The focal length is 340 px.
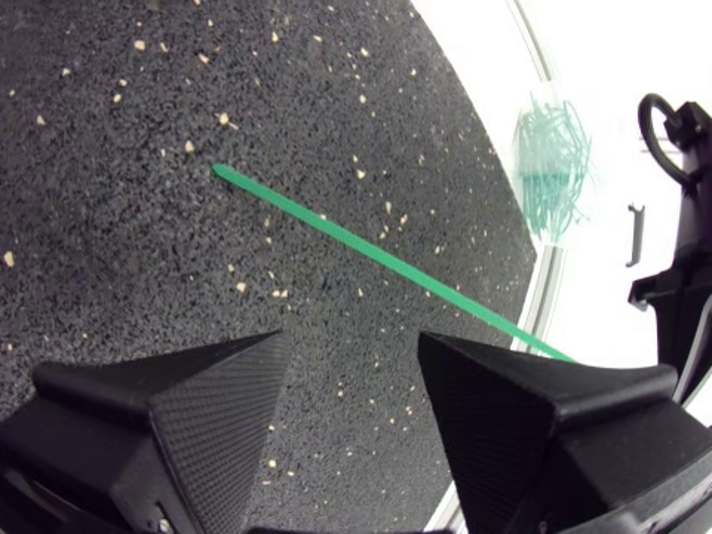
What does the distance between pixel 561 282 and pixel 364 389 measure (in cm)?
47.8

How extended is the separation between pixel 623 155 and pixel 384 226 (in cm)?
27.8

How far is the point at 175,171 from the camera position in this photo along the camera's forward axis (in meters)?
0.126

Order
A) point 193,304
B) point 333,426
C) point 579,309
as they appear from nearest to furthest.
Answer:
point 193,304 → point 333,426 → point 579,309

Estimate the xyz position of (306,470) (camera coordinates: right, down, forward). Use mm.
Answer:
(-33, 137, 195)

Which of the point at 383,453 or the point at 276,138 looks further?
the point at 383,453

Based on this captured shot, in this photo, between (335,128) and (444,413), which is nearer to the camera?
(444,413)

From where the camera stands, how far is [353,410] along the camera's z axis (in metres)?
0.219

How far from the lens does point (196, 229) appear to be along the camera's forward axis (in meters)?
0.137

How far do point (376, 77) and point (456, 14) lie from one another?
205 millimetres

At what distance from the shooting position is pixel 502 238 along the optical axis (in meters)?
0.359

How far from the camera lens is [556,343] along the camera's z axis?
1.615ft

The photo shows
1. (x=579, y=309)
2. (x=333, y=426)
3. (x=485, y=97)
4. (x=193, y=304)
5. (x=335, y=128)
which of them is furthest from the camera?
(x=579, y=309)

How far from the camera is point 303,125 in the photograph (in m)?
0.168

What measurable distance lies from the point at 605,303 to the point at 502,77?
0.407 metres

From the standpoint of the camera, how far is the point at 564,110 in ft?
1.190

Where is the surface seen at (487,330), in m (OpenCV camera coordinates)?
(0.148, 0.072, 0.356)

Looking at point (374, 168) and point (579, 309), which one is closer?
point (374, 168)

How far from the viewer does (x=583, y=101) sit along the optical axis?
13.54 inches

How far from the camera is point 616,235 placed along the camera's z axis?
0.340m

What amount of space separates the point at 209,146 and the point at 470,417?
0.146m

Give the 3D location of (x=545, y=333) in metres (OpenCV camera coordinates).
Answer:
(0.309, 0.112, 0.484)

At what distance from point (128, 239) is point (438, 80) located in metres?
0.258
